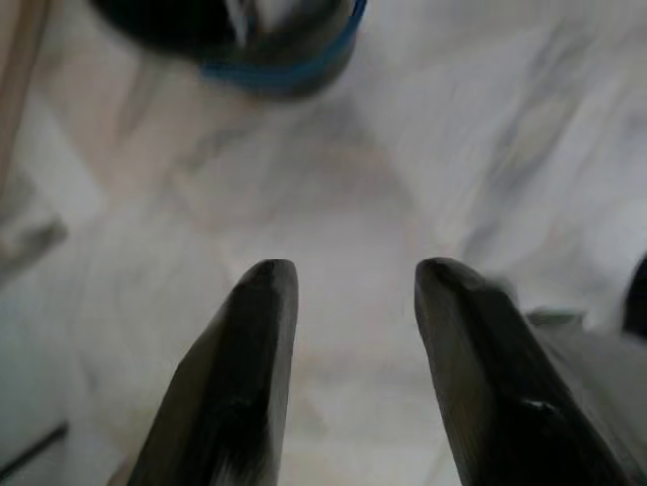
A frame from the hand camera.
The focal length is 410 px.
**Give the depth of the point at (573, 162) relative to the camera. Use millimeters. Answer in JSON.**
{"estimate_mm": 583}

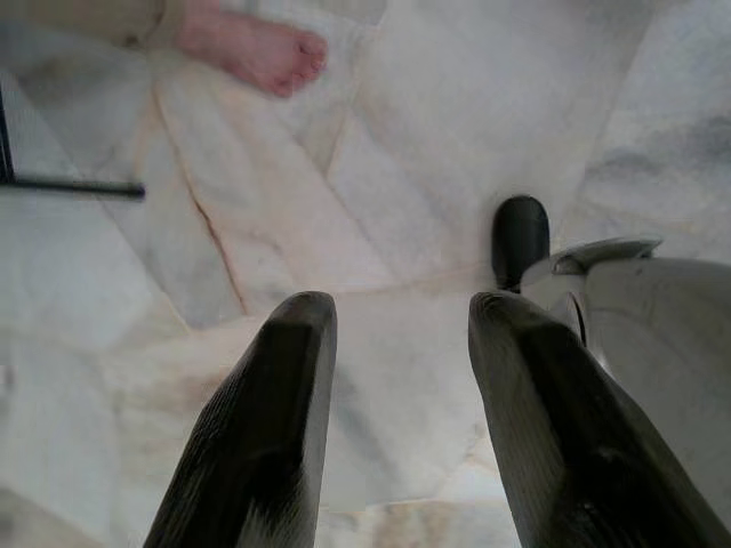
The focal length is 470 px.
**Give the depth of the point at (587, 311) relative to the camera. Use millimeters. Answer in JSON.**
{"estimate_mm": 275}

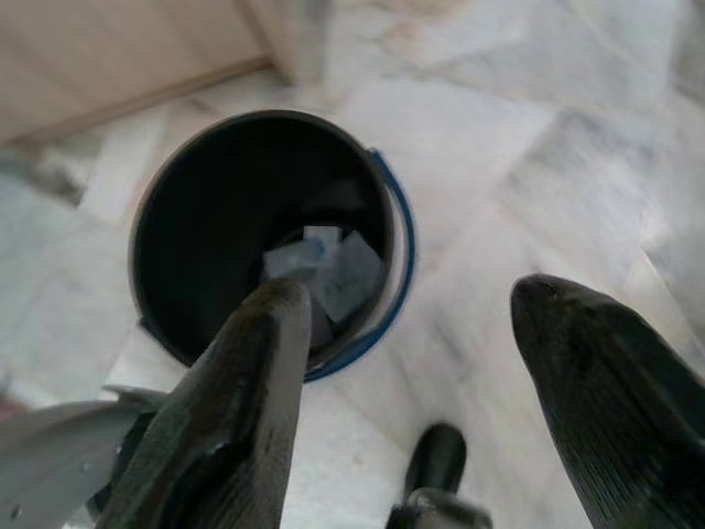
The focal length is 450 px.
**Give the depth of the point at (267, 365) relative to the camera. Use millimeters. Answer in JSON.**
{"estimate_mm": 65}

